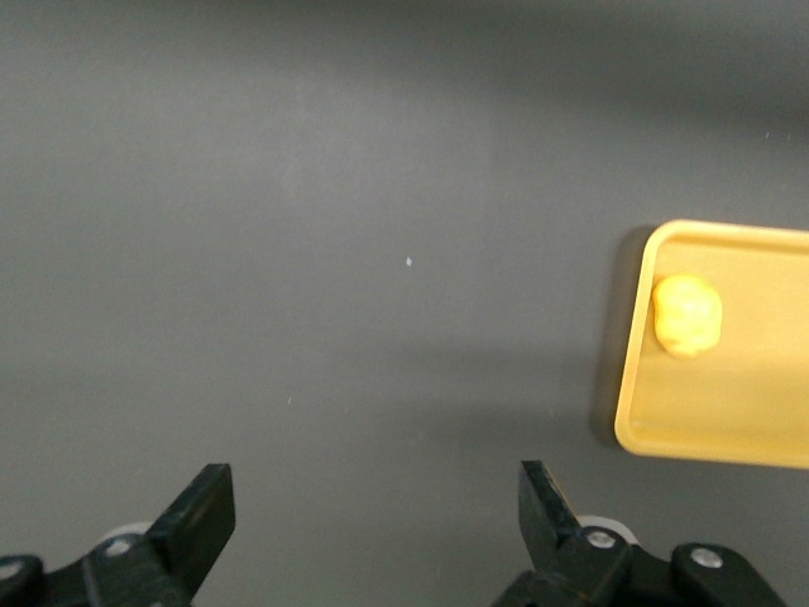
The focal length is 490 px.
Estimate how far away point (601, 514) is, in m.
0.602
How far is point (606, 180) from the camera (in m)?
0.537
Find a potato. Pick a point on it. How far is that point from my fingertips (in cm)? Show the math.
Where the fingertips would meet: at (377, 494), depth ≈ 16.4 cm
Potato: at (685, 315), depth ≈ 52.1 cm
Forward = object depth − fingertip depth = 52.1 − 16.4 = 35.7 cm
Right of the fingertips ≈ 30.7 cm
Down from the fingertips ≈ -5.5 cm
Total distance = √(forward² + right² + down²) = √(35.7² + 30.7² + (-5.5)²) = 47.4 cm
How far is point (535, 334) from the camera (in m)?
0.565
